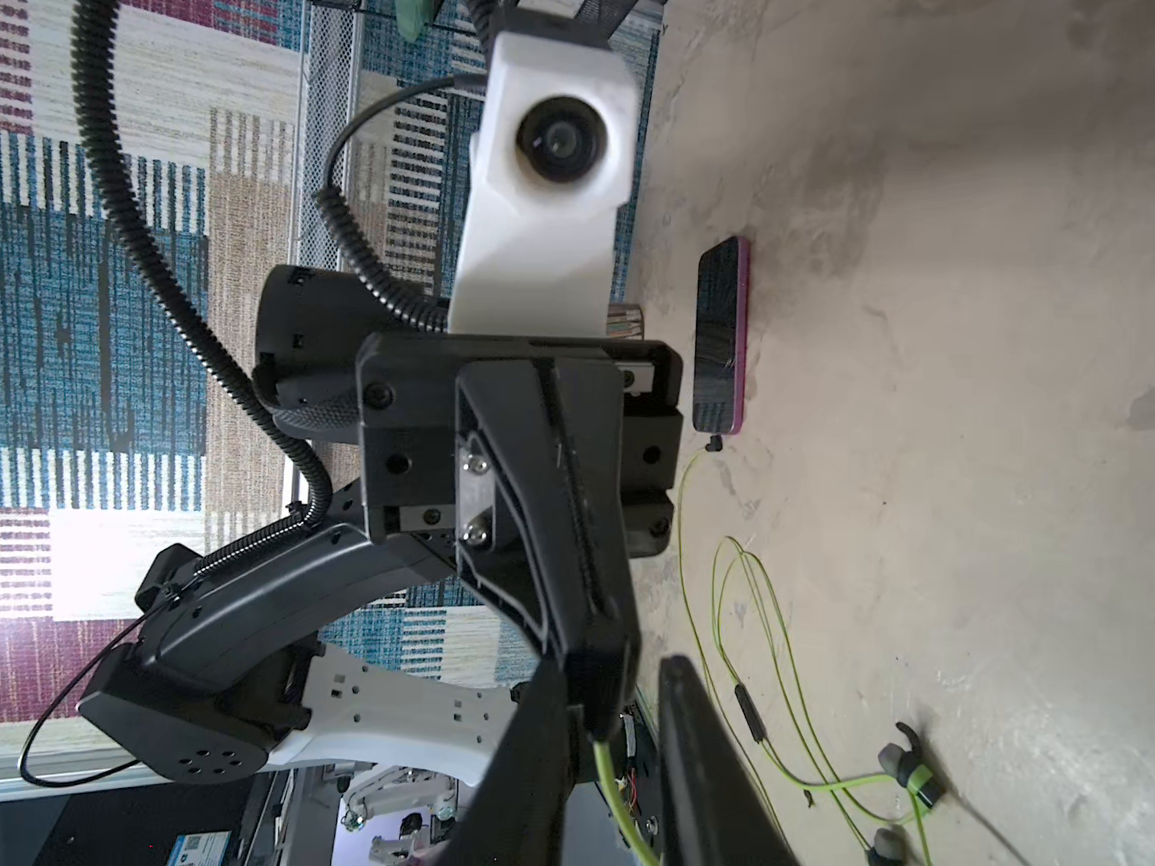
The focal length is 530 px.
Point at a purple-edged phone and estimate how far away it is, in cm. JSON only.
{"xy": [724, 263], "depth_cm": 43.7}
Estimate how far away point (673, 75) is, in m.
0.606
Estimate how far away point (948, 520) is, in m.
0.240
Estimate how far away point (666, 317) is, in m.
0.570
